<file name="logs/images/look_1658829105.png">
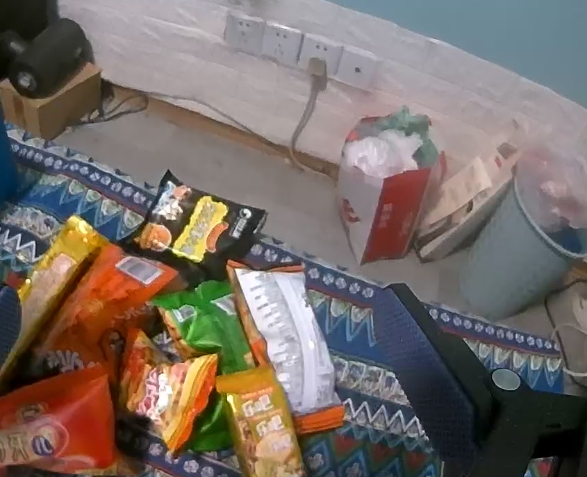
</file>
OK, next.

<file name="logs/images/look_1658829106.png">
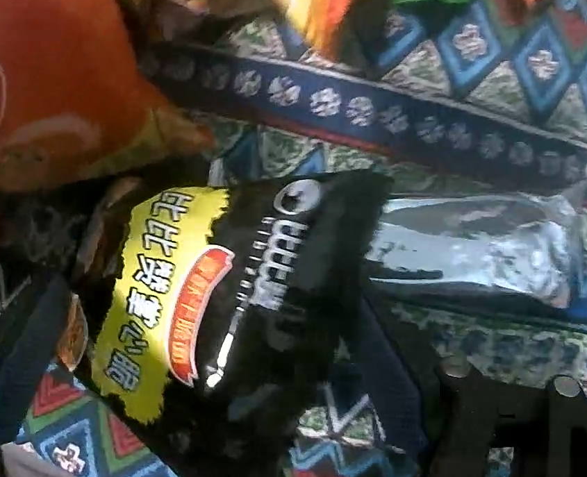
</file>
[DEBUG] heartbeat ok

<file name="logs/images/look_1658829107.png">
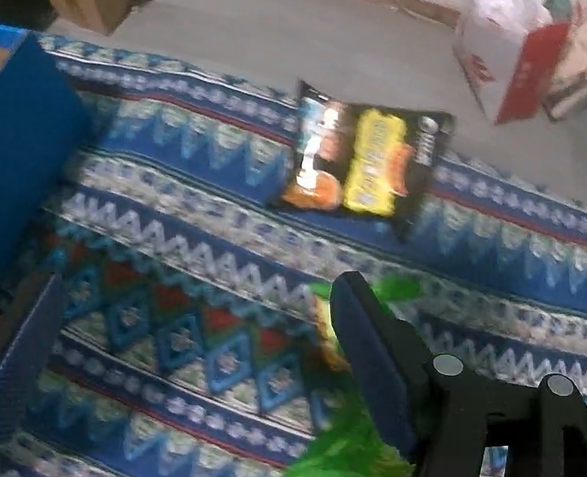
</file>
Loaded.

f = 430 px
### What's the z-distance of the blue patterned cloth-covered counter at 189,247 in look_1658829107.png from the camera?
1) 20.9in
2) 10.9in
2

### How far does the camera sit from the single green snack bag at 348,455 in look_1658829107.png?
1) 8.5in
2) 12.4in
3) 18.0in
1

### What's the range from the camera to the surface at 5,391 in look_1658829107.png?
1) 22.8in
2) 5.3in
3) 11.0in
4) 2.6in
4

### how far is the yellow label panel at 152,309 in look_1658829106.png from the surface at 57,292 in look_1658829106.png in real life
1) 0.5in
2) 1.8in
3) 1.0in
3

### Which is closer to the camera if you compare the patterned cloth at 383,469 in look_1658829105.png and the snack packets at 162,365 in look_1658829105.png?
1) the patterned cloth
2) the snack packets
2

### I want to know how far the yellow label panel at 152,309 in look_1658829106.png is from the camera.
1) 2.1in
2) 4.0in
2

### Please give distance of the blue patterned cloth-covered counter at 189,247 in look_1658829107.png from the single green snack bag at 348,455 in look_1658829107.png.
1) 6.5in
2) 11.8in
1

